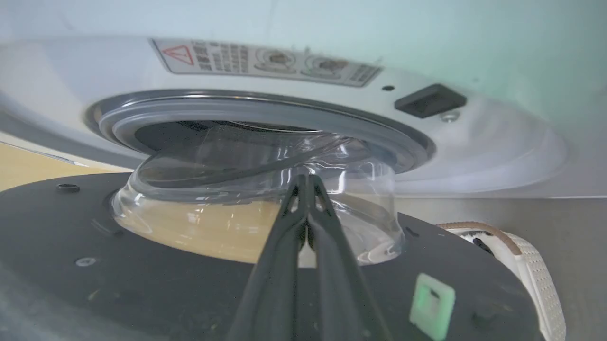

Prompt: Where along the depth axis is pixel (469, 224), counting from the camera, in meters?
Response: 0.368 metres

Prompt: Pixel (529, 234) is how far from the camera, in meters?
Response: 0.398 metres

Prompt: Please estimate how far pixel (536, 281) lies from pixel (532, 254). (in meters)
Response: 0.045 metres

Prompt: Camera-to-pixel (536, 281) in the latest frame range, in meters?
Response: 0.289 metres

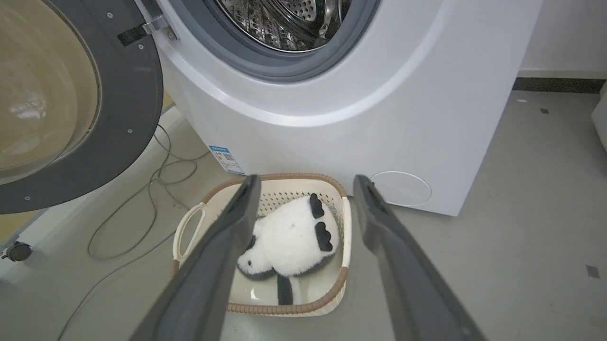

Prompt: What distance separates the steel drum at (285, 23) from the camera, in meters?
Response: 0.638 metres

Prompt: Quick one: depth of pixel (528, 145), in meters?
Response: 0.554 metres

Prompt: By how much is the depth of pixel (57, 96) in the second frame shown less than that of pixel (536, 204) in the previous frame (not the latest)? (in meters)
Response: 0.104 metres

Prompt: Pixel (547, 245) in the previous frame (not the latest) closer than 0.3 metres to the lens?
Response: No

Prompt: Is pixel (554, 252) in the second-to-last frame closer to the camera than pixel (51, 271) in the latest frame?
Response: Yes

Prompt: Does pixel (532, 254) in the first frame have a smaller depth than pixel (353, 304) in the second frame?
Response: Yes

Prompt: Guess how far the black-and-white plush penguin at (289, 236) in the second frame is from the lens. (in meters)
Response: 0.409 metres

